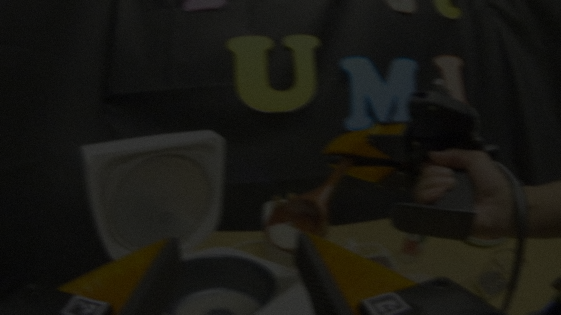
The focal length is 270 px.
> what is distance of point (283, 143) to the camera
38.9 inches
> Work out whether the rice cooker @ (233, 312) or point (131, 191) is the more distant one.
the rice cooker @ (233, 312)
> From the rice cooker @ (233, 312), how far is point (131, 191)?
14.3 inches
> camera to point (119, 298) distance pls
3.0 inches
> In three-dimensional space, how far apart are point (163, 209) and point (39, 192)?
21.2 inches
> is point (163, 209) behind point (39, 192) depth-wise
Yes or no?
no
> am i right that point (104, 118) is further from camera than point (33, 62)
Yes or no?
yes
